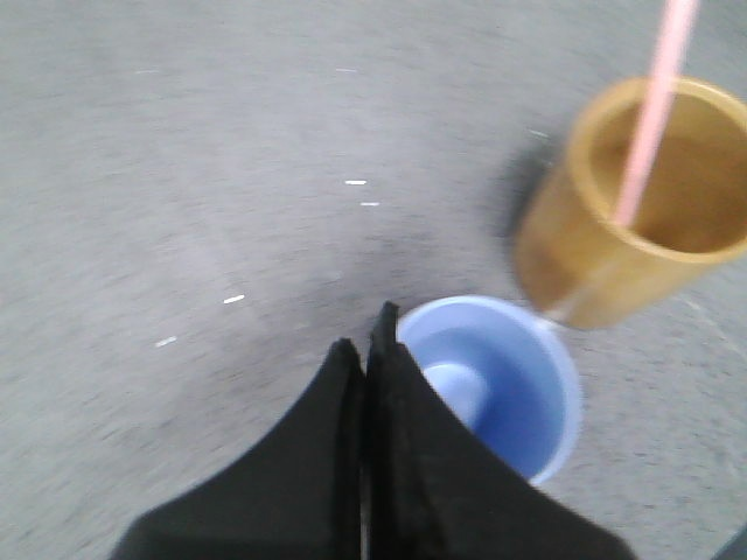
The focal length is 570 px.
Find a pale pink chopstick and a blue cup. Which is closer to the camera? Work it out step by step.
Pale pink chopstick: at (678, 18), depth ≈ 20.8 cm
Blue cup: at (491, 358), depth ≈ 27.6 cm
Depths: 20.8 < 27.6
Answer: pale pink chopstick
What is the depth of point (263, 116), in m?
0.378
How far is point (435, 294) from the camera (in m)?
0.339
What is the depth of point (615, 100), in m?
0.227
